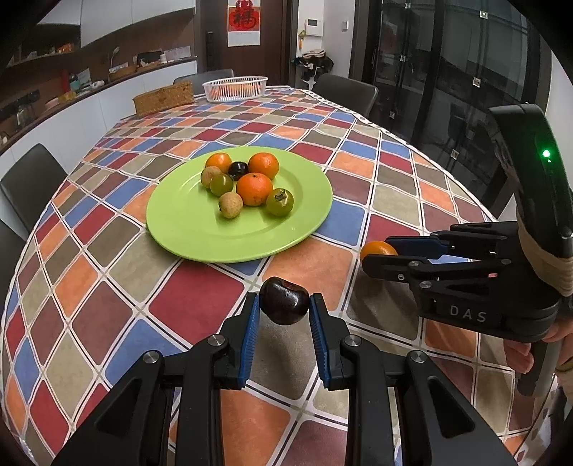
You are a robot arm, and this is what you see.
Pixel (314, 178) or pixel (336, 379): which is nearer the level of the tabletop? Pixel (314, 178).
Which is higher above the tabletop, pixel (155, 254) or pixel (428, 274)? Pixel (428, 274).
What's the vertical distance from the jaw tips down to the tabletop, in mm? 39mm.
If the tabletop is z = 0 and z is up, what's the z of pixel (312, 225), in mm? 19mm.
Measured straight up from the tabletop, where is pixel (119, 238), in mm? 0mm.
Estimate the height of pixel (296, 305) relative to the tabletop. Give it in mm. 50mm.
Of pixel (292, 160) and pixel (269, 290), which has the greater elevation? Pixel (269, 290).
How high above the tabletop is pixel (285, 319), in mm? 44mm.
